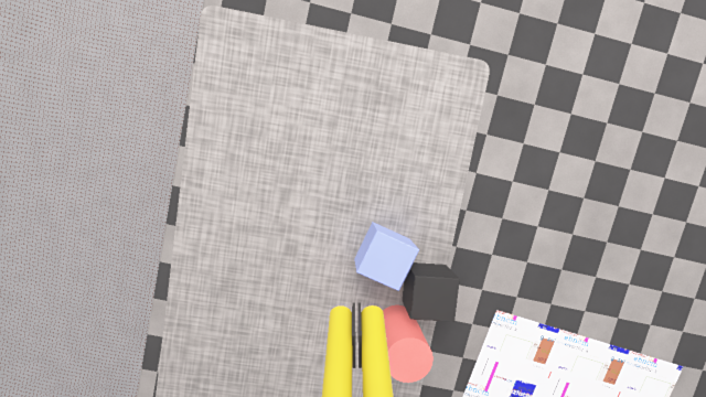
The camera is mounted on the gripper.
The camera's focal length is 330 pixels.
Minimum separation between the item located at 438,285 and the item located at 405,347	0.5 cm
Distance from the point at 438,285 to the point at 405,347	5.7 cm
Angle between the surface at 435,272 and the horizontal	89 deg
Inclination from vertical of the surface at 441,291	90 deg
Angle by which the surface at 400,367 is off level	0 deg
